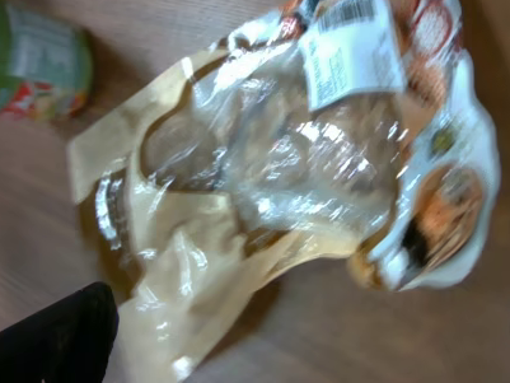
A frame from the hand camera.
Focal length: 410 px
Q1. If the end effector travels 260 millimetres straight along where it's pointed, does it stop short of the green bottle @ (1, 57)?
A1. No

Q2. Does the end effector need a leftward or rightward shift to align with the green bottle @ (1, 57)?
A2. Left

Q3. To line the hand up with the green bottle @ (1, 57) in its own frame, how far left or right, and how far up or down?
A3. Left 152 millimetres / up 31 millimetres

